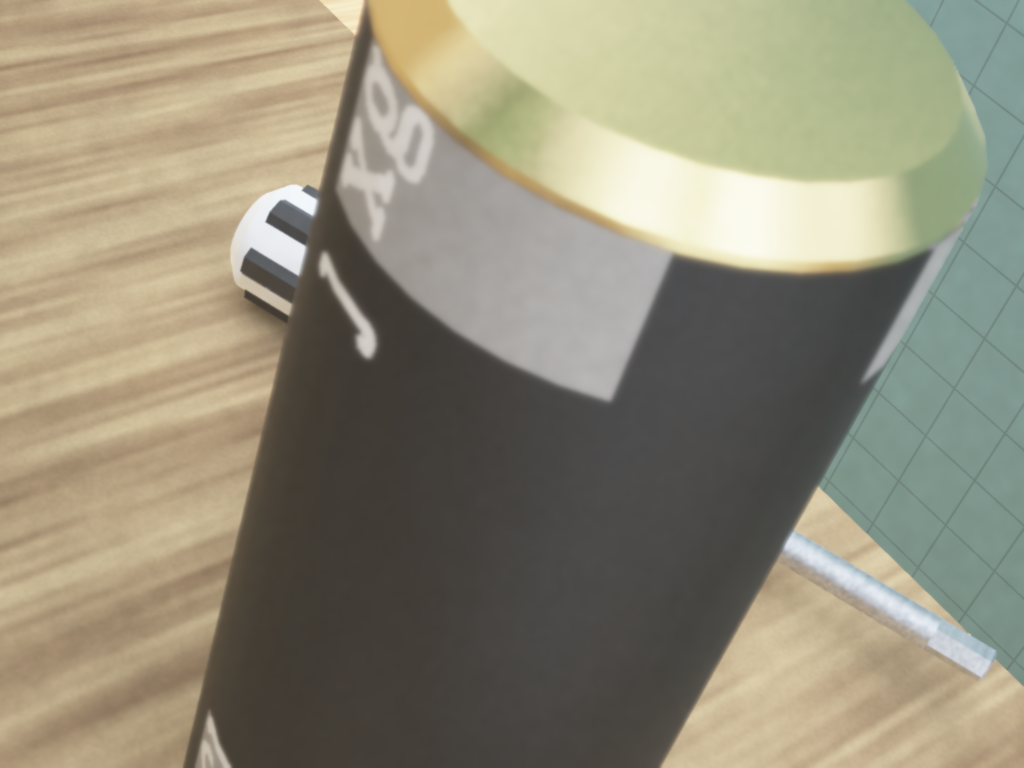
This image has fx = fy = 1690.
Input: Is the spot at [807, 477] in front of the spot at [999, 26], as seen from the camera?
Output: yes
Input: What is the range offset of the spot at [83, 551] behind the spot at [977, 151] (inches)?
Output: Roughly 4.5 inches farther from the camera.
Input: How far away does the spot at [667, 479] sit from the point where this was shot (inches)?
Output: Estimated at 5.4 inches.
Input: Tell me the distance from the viewpoint to the spot at [764, 9]. Use inches.
Output: Depth: 5.5 inches.
